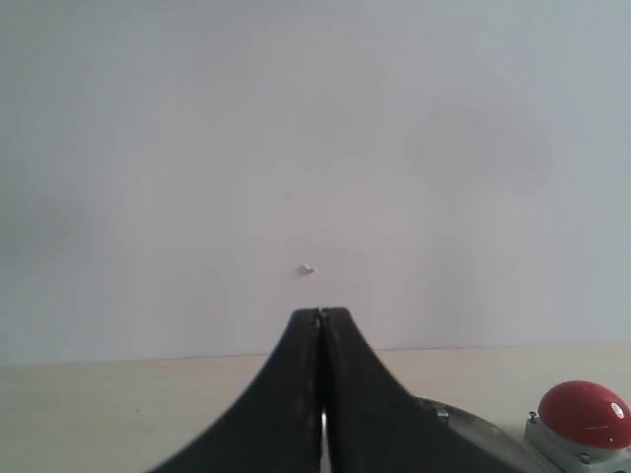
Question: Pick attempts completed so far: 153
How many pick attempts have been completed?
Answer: 153 pick attempts

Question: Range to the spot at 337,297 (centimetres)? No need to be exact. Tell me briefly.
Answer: About 69cm from the camera.

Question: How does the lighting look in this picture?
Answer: The lighting is soft and rather dim, with faint shadows on the pale background.

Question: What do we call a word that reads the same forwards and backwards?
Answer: A word that reads the same in both directions is called a palindrome.

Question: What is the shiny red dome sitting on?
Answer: A light grey base

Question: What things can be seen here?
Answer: Dark gripper, red dome on a grey base, dark rounded object, tabletop, wall

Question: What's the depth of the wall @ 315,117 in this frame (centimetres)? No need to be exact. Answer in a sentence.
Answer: It's 62cm away.

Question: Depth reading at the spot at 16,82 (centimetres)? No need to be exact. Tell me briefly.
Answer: Around 55cm.

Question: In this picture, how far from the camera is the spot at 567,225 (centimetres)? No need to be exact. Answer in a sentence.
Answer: It's about 73cm away.

